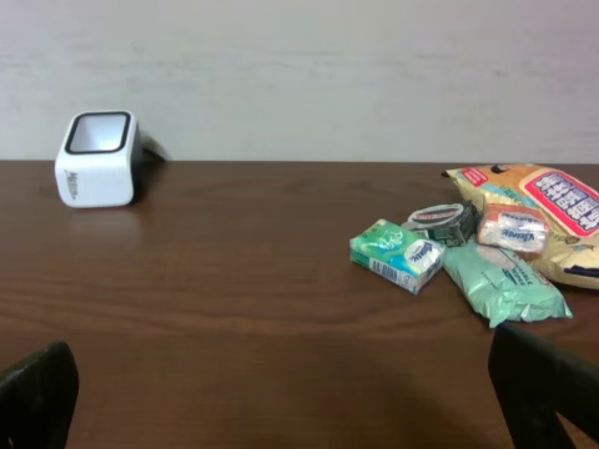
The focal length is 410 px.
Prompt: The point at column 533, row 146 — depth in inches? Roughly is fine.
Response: Around 24 inches.

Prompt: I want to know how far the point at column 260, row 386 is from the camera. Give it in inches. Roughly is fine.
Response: Around 11 inches.

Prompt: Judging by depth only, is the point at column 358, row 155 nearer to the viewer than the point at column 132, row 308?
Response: No.

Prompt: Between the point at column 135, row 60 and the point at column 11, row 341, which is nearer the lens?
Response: The point at column 11, row 341.

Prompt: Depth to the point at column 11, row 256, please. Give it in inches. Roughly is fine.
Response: Around 15 inches.

